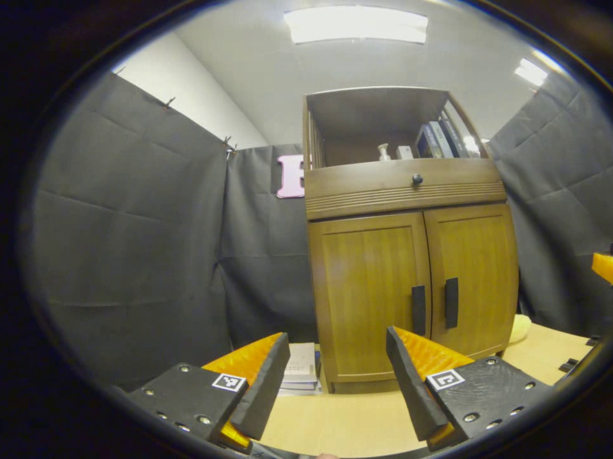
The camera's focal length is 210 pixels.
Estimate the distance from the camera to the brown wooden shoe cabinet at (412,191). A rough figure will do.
40 centimeters
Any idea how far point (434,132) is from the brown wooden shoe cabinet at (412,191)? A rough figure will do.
42 centimeters
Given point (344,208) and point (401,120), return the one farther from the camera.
point (401,120)
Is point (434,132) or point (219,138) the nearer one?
point (434,132)
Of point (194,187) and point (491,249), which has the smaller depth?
point (491,249)
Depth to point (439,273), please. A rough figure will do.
35 centimeters
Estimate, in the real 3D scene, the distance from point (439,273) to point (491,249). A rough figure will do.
15 centimeters
